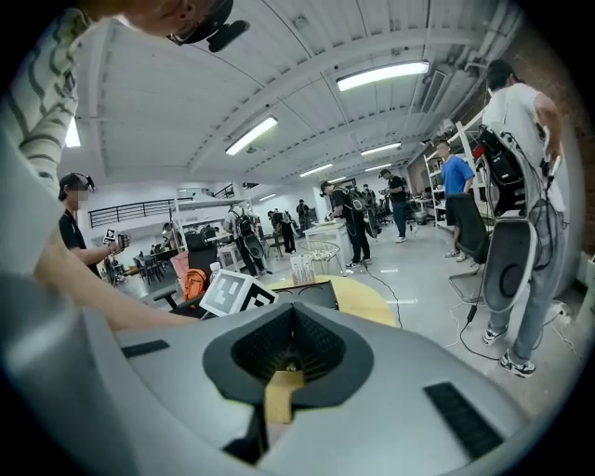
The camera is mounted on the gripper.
If you measured from the camera, how much farther would point (299, 168) be than point (204, 171)?
A. 1.43 metres
B. 0.41 metres
C. 2.66 metres
D. 0.77 metres
A
Guess how far point (403, 270) is from the lens.
A. 13.07 metres
B. 6.64 metres
C. 1.71 metres
D. 3.37 metres
C
Estimate how far point (204, 171) lies from point (399, 309) in the physical scene.
A. 3.05 metres
B. 7.14 metres
C. 4.67 metres
D. 2.00 metres
C
